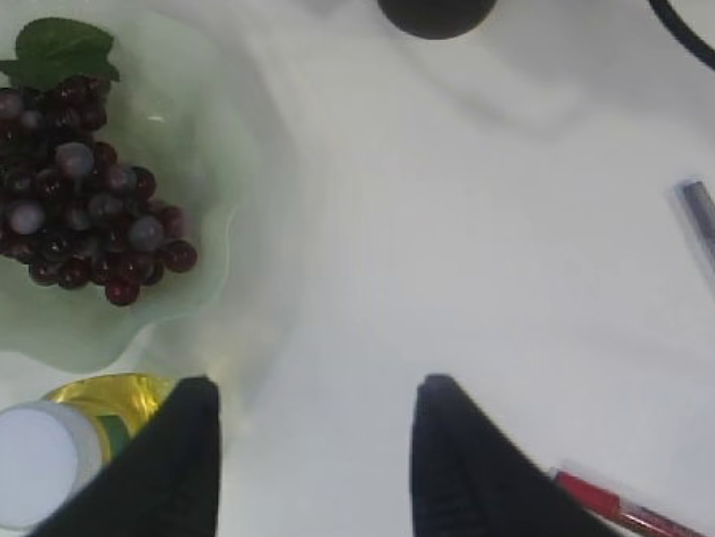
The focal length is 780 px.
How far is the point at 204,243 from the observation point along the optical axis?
0.432 meters

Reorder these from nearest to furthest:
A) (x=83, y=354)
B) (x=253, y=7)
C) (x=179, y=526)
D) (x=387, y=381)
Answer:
(x=179, y=526) → (x=83, y=354) → (x=387, y=381) → (x=253, y=7)

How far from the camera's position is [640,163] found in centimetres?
48.1

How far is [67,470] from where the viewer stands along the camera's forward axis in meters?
0.250

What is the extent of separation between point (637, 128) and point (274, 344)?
254 mm

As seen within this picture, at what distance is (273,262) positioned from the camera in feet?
1.543

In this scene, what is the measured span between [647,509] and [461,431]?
1.273 feet

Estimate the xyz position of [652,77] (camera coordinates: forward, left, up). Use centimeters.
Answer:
(49.1, -18.0, 11.8)

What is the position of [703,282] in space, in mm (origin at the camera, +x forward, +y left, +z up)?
(469, -197, -7)

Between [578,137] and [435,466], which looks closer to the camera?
[435,466]

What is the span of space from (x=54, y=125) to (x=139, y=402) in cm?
19.2

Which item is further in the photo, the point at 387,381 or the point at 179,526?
the point at 387,381

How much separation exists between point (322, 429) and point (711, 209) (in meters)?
0.257

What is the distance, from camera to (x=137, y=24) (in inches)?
17.60

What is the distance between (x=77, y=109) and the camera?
0.440 metres

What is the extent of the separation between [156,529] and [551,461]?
1.316 feet

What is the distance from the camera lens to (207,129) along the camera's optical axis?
45.4 cm

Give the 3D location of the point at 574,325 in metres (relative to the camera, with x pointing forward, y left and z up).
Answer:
(0.464, -0.124, -0.032)

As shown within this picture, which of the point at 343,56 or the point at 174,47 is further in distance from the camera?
the point at 343,56

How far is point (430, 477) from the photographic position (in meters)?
0.108

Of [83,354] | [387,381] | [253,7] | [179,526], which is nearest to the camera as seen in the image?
[179,526]

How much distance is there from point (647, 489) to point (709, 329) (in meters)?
0.097

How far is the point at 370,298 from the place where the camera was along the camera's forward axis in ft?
1.530
